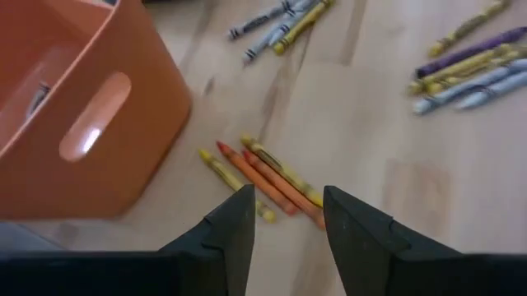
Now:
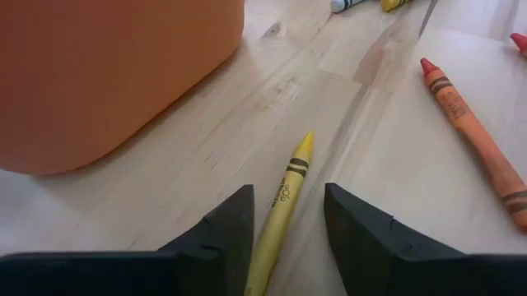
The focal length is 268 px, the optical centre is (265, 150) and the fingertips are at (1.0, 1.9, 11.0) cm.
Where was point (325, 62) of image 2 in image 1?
[244, 104]
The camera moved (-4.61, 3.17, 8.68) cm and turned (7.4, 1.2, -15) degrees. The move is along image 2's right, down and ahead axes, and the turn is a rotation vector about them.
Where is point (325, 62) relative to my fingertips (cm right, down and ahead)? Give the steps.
Match in image 1: (244, 104)
Lens distortion: small
Without the rotation = (244, 104) rotated by (-7.4, -1.2, 15) degrees = (247, 134)
Disparity in x = 247 − 325 = -78 px
Pixels from centre = 247 − 265 = -18 px
Depth = (focal length × move right − pixels from centre × move ahead) / disparity = (268 × (-4.61) − (-18) × 8.68) / (-78) = (-1235.48 − (-156.24)) / (-78) = -1079.24 / (-78) = 13.8 cm
Right of the camera = (x − centre x) × depth / focal length = (325 − 265) × 13.8 / 268 = 3.1 cm
Down from the camera = (y − centre y) × depth / focal length = (62 − 150) × 13.8 / 268 = -4.5 cm
Offset = (right, down, depth) − fingertips = (3.1, -4.5, 13.8) − (1.0, 1.9, 11.0) = (2.1, -6.4, 2.8) cm
Between the fingers? no
